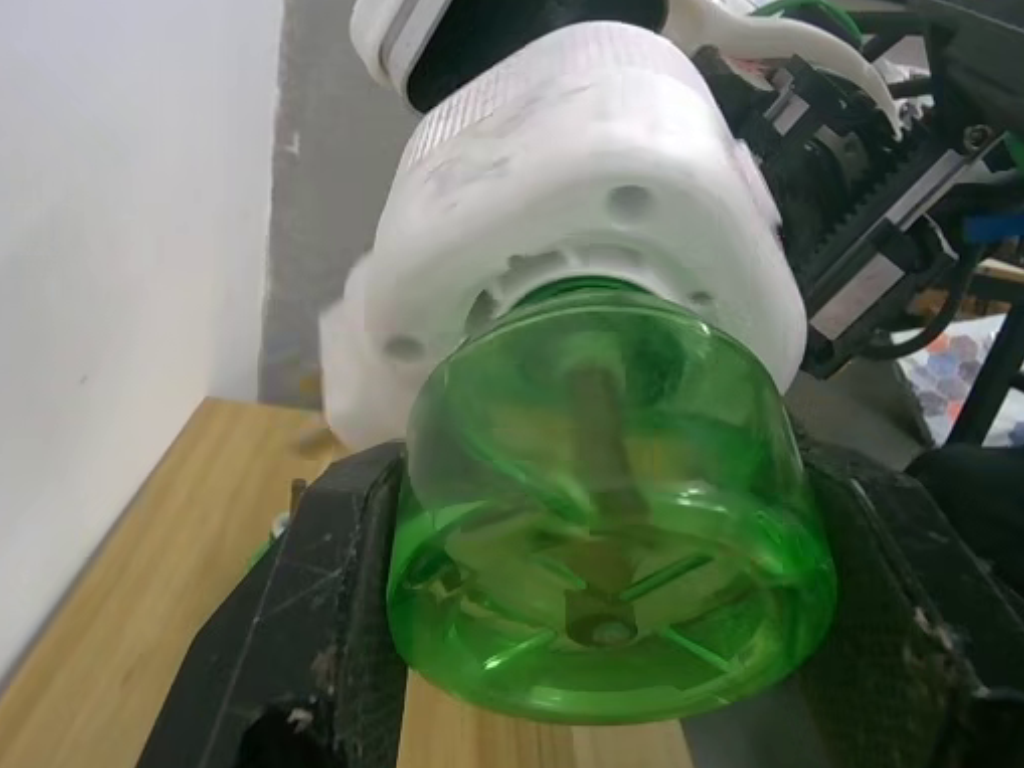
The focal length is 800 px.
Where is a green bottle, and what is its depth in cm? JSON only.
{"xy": [612, 555], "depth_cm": 7.0}
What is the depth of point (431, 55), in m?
0.141
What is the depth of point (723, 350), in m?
0.080
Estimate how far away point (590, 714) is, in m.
0.079
